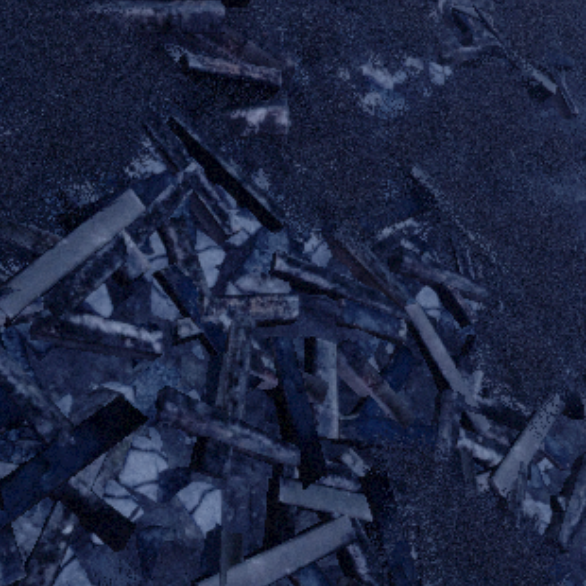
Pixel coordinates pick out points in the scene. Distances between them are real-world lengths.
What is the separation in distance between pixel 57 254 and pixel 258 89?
2512 millimetres

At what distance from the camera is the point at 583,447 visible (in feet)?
22.1

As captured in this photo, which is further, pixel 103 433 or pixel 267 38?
pixel 267 38

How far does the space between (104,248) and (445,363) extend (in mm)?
3270

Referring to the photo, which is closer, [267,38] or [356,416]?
[356,416]

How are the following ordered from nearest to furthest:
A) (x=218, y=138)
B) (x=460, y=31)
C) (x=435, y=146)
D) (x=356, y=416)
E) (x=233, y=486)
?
(x=233, y=486) < (x=356, y=416) < (x=218, y=138) < (x=435, y=146) < (x=460, y=31)

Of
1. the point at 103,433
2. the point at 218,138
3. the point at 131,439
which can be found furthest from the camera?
the point at 218,138

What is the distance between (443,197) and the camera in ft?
22.0

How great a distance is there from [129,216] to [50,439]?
1.79m

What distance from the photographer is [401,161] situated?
665 centimetres

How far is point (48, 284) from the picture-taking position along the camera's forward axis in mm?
3879

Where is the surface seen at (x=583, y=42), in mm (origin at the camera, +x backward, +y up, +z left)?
(-10470, 3681, -4183)

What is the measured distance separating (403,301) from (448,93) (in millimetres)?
2790

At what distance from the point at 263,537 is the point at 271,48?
14.8 ft

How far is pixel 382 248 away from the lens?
5.98 metres

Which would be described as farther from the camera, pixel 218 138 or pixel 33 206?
pixel 218 138

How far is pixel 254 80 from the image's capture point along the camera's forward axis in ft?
17.8

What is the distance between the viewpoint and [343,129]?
6.16 meters

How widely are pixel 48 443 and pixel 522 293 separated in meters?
5.02

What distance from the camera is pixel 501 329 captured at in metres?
6.32

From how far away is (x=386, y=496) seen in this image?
190 inches

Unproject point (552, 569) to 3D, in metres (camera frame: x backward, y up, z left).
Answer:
(-5.35, -2.33, -2.11)

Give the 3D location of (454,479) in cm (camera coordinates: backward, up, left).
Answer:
(-543, -162, -134)
